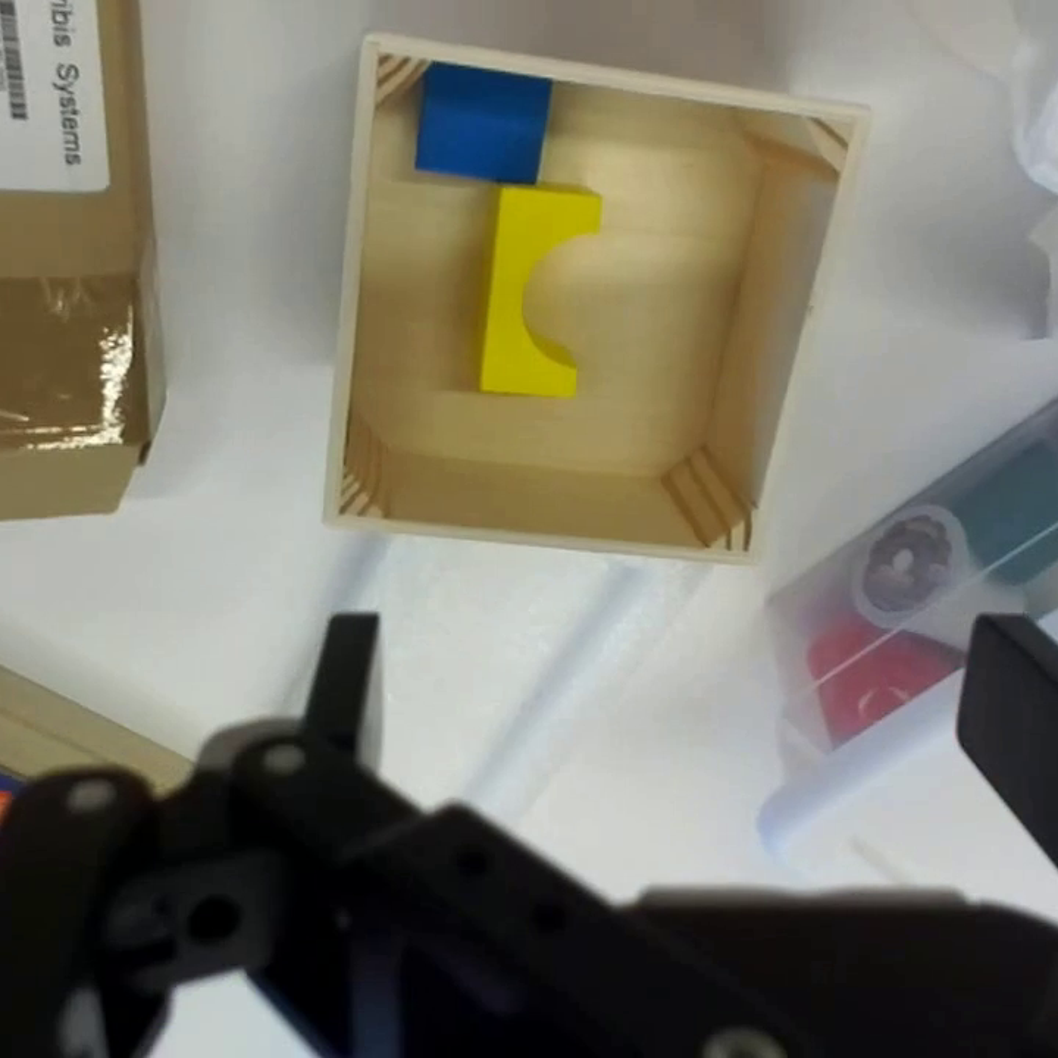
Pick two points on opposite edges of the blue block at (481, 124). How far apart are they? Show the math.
True size ≈ 3.6 cm
Edges: (422, 115), (544, 134)
Size in the image = √((544 - 422)² + (134 - 115)²) = 123 px
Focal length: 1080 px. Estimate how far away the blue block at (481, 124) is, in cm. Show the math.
Distance from the camera = focal length · true size / size in the image = 1080 · 3.6 / 123 = 31.6 cm
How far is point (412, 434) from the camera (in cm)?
38.9
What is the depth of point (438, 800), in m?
0.498
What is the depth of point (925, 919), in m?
0.094
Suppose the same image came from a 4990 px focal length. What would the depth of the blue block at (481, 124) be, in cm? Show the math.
Distance from the camera = focal length · true size / size in the image = 4990 · 3.6 / 123 = 146.0 cm
